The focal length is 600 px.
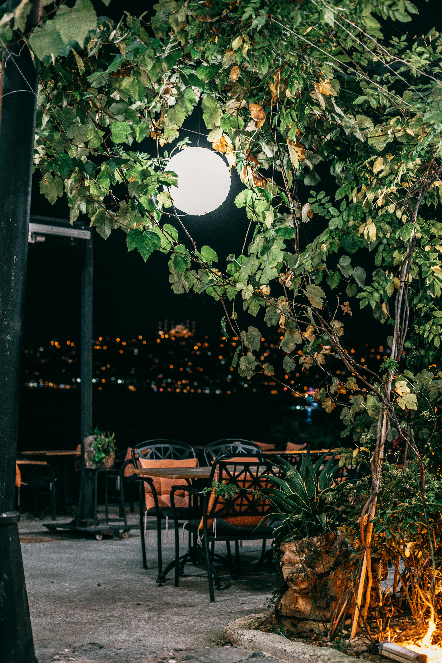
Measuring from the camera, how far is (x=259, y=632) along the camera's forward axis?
2998mm

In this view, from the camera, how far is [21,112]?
2.36 metres

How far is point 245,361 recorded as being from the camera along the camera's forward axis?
2693mm

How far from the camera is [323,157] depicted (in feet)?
9.71

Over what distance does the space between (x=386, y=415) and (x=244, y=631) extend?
1.31 m

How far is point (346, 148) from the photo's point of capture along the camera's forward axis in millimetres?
2887

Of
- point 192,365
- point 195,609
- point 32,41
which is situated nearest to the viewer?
point 32,41

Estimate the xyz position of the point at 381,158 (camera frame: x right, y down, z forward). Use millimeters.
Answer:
(709, -765, 2656)

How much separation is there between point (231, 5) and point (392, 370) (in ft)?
5.53

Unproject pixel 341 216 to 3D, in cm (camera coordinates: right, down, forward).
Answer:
(56, -53, 277)

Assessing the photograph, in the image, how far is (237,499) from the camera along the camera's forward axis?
4.09 meters

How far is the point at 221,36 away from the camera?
7.75ft

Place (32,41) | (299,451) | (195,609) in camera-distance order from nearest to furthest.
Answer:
(32,41) → (195,609) → (299,451)

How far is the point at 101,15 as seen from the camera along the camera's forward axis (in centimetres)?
244

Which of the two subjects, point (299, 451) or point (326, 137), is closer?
point (326, 137)

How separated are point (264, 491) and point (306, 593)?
111 centimetres

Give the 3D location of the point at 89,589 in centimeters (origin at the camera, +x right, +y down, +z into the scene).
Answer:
(-91, 179, 416)

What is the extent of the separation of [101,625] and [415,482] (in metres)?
1.91

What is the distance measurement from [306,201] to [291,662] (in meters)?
2.12

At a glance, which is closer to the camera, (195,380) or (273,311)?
(273,311)

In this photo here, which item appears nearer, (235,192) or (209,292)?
(209,292)

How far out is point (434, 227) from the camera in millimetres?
3195

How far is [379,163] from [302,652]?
2210 mm
